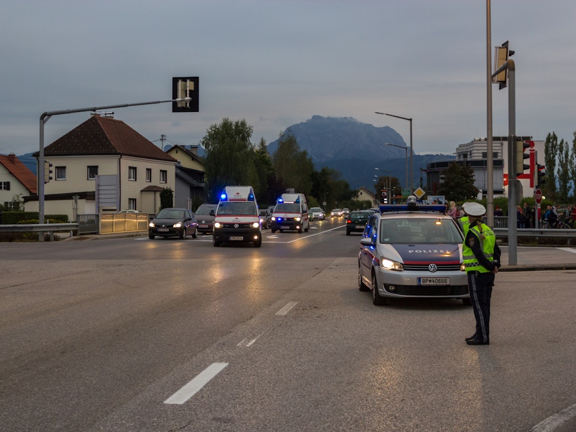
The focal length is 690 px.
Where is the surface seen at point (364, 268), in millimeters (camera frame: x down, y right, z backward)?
(954, 1386, -12654)

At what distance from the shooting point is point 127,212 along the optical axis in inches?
1673

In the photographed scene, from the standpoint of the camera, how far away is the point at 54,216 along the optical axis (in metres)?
41.9

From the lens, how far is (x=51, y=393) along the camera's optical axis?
226 inches

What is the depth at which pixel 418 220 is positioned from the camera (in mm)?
12289

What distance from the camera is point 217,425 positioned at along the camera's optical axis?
4.87m

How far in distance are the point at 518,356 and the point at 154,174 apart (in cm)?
6429

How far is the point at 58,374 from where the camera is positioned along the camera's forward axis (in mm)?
6409

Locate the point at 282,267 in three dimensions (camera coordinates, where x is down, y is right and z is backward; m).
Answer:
(1.40, -0.16, -18.80)

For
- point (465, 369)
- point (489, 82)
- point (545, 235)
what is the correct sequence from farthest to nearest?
1. point (545, 235)
2. point (489, 82)
3. point (465, 369)

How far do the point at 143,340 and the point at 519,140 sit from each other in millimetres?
12920

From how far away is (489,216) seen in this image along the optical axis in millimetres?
20446

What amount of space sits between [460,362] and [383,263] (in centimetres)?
398

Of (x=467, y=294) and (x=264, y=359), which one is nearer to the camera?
(x=264, y=359)

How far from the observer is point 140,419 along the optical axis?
16.4 feet

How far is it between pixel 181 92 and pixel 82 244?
8821 millimetres

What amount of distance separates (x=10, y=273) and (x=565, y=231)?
67.7 ft

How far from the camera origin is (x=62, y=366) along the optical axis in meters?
6.75

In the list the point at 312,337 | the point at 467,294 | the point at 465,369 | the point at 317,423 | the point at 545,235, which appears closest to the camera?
the point at 317,423

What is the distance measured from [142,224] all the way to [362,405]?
1549 inches

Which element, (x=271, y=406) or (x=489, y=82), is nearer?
(x=271, y=406)

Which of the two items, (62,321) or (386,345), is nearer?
(386,345)

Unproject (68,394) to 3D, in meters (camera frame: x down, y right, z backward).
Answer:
(1.47, -1.81, -5.68)
